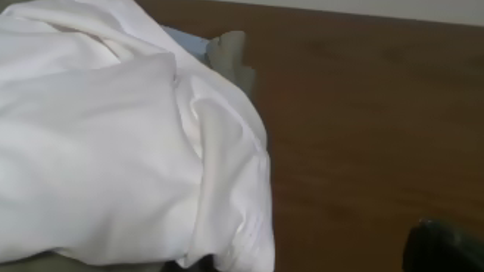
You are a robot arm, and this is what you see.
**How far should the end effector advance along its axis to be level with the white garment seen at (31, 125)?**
approximately 111mm

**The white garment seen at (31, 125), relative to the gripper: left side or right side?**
left

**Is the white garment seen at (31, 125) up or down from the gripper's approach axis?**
down

